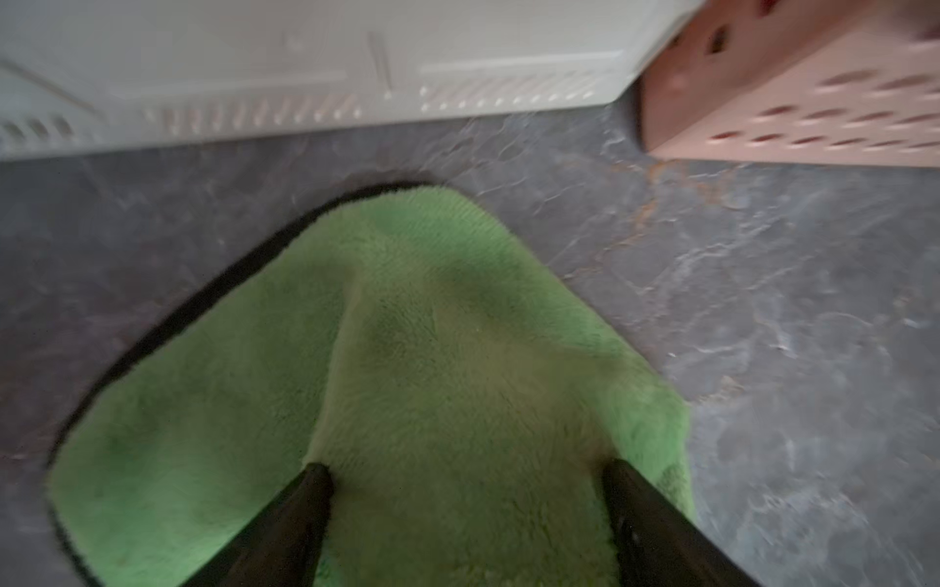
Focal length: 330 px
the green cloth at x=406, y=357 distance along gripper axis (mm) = 10
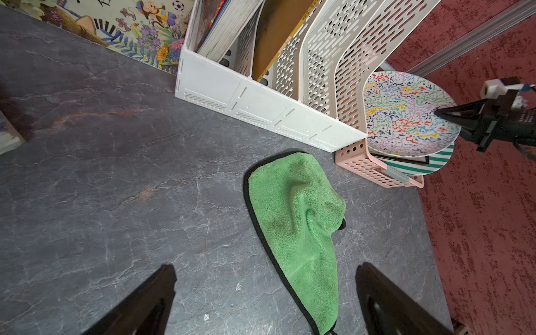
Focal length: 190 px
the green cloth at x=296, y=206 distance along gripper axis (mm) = 180
